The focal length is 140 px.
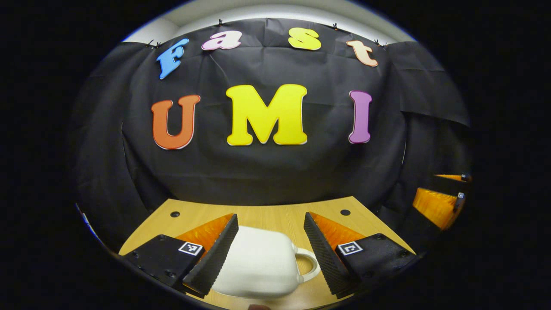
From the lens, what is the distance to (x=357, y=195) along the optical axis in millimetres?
638

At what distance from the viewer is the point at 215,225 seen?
10.5cm

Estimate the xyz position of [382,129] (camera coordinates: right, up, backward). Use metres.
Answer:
(0.586, 0.166, -0.564)

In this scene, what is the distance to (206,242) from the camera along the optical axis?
74 millimetres

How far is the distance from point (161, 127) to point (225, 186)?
17.96 inches

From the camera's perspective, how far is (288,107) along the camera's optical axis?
1.687 feet

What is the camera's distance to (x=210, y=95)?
0.478m

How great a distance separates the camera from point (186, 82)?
45.1 centimetres

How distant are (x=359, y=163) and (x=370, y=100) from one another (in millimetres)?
386

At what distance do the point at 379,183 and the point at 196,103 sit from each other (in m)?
1.074

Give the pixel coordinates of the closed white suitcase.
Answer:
(260, 269)

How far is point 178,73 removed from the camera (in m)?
0.432

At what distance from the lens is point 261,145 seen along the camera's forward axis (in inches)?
21.09

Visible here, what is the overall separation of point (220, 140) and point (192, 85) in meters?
0.338

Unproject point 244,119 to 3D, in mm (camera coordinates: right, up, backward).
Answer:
(-118, 167, -509)

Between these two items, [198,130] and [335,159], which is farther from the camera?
[335,159]

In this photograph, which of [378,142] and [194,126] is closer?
[194,126]
